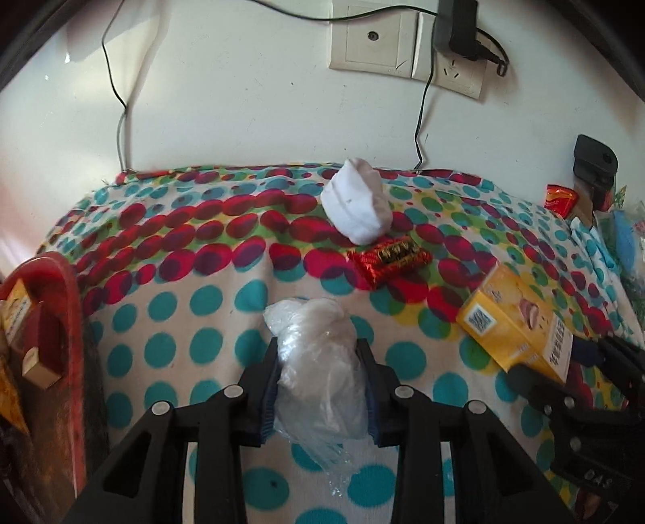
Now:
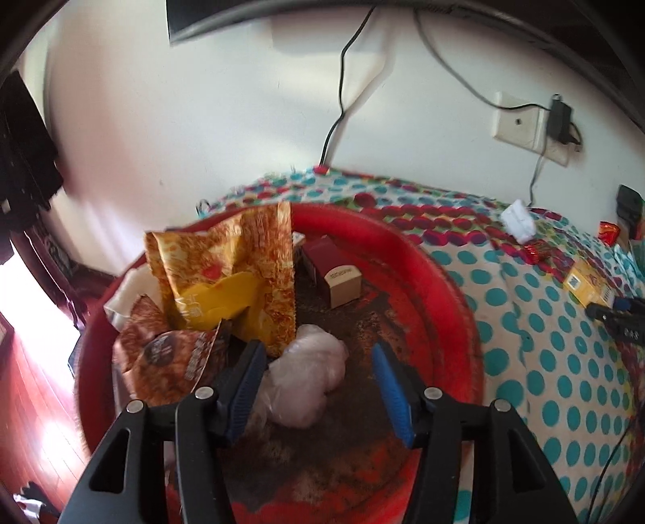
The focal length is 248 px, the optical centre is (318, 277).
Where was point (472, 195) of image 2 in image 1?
[306, 165]
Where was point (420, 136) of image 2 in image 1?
[211, 102]
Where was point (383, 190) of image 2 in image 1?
[163, 191]
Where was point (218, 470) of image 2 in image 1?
on the gripper
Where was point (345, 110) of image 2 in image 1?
[126, 100]
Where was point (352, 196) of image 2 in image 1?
[119, 214]
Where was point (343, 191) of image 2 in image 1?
[123, 205]
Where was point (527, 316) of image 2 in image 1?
hidden
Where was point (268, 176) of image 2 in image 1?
[83, 198]
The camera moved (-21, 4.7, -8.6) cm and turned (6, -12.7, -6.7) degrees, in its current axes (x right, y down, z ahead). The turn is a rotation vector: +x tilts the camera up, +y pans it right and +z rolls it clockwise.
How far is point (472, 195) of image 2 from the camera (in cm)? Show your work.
Same point in image 1: (306, 165)
Lens distortion: too large to triangulate
Depth by eye: about 35.6 cm
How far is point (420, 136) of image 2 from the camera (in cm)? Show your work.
Same point in image 1: (211, 102)
Lens distortion: too large to triangulate
Depth by eye: about 32.8 cm
